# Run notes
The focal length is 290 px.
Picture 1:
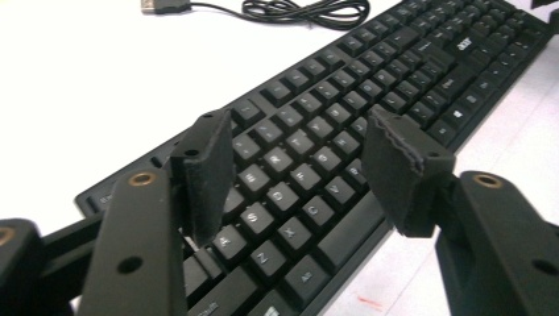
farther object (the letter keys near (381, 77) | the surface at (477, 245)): The letter keys near (381, 77).
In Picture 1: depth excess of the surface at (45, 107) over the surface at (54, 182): 27 millimetres.
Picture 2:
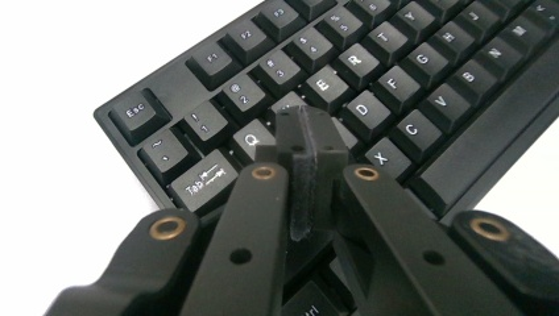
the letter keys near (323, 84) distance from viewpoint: 118 millimetres.
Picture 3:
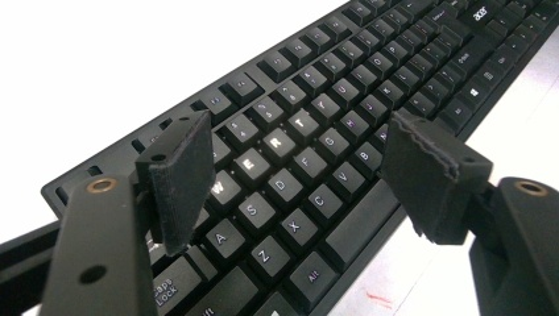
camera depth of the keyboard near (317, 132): 162 millimetres.
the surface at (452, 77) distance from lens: 192 millimetres.
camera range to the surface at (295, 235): 133 millimetres.
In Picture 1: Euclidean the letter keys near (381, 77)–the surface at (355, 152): 74 millimetres.
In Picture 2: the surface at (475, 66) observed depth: 123 millimetres.
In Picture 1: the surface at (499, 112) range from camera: 241 millimetres.
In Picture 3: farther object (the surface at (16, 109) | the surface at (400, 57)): The surface at (400, 57).
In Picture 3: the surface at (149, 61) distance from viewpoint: 186 millimetres.
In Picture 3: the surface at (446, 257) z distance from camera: 155 millimetres.
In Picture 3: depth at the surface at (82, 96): 168 millimetres.
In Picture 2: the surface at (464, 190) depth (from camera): 105 millimetres.
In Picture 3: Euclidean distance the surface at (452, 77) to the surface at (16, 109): 270 millimetres.
